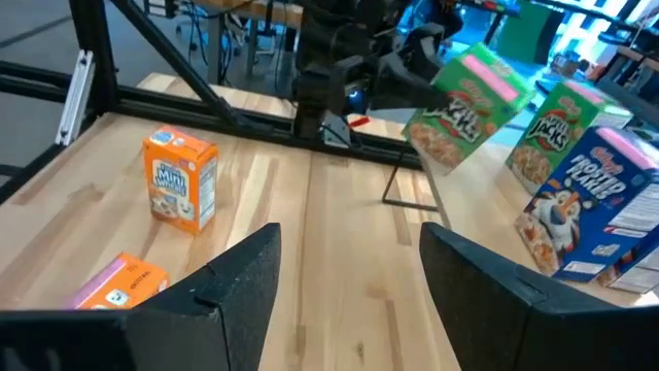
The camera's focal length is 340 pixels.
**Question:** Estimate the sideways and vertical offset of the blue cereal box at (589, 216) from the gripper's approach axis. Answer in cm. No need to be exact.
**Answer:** right 20 cm, down 6 cm

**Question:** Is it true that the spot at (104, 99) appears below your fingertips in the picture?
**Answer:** no

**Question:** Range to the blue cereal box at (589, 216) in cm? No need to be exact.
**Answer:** 27 cm

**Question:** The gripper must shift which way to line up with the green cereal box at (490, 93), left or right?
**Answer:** right

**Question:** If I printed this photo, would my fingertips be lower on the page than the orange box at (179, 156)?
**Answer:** yes

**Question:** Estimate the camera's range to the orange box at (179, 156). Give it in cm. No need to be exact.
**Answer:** 37 cm

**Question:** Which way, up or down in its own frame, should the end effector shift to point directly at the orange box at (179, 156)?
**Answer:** down

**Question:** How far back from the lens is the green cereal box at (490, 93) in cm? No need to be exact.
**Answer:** 31 cm

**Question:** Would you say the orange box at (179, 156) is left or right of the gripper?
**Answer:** left

